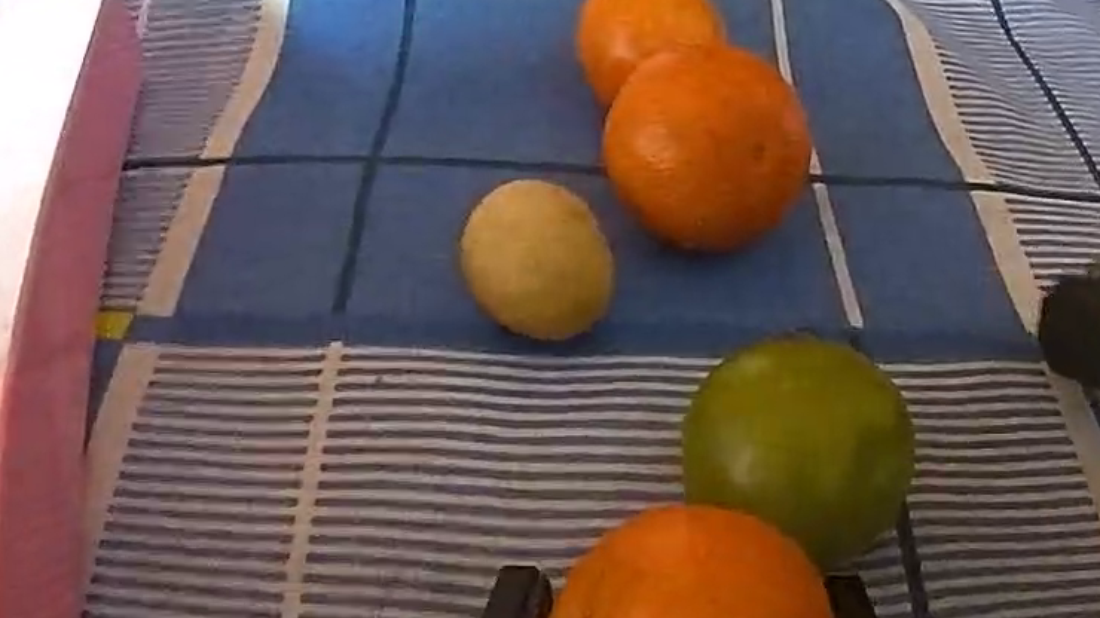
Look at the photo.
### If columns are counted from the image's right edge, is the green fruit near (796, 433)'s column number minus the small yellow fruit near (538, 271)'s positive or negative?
negative

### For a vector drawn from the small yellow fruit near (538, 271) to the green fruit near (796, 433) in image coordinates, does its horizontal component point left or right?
right

